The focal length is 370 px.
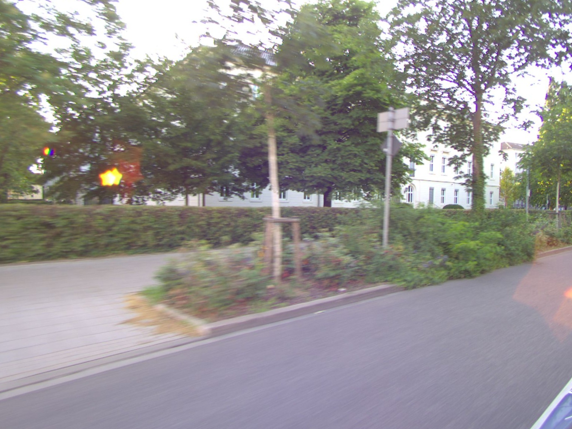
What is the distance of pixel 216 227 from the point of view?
1199 cm

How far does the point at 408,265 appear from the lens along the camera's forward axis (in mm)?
7712

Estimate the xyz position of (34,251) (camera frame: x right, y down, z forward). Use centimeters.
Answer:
(-579, 81, 849)

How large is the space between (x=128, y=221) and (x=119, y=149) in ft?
34.2

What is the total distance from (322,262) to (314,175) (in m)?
10.2

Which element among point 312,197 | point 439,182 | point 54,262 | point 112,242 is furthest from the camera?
point 439,182

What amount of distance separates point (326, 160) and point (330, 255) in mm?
11933

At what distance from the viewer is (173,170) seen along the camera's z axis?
55.8ft

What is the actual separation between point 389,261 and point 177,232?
20.2ft

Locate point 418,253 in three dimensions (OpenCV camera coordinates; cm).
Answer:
(290, 81, 814)

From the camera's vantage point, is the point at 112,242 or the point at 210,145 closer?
the point at 112,242

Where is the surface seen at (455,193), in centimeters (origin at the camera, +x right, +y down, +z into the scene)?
(2284, -279, 5012)

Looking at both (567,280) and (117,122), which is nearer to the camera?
(567,280)

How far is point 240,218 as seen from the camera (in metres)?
12.2

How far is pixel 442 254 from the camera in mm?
8559

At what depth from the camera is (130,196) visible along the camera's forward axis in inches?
716

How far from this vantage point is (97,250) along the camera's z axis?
9.60 meters

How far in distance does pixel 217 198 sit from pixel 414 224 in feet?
74.7

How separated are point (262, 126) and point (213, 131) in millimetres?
9042

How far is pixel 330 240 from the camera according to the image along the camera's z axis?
732 cm

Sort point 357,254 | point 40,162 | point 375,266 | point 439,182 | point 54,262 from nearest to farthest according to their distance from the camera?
point 375,266, point 357,254, point 54,262, point 40,162, point 439,182

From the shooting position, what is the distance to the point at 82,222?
9715 millimetres

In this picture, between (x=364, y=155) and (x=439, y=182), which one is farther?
(x=439, y=182)
